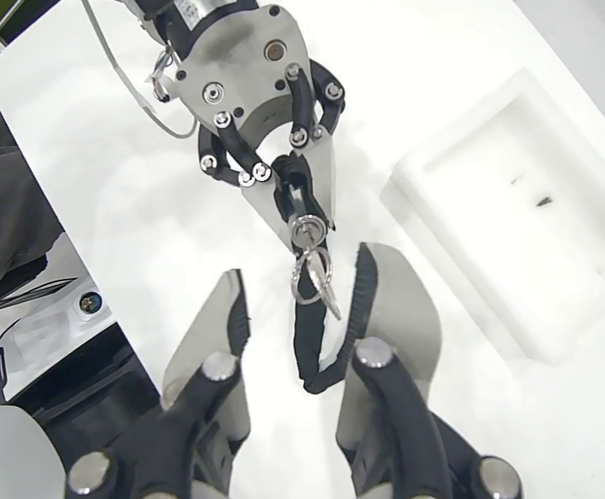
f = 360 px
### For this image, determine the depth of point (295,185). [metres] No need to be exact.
Around 0.20 metres.

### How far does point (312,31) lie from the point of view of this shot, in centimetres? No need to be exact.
It's about 44 centimetres away.

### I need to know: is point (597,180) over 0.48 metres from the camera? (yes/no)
no

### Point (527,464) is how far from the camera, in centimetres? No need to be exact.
It's 36 centimetres away.

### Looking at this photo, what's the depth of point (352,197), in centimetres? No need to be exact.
42 centimetres or so.

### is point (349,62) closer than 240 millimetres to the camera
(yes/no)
no

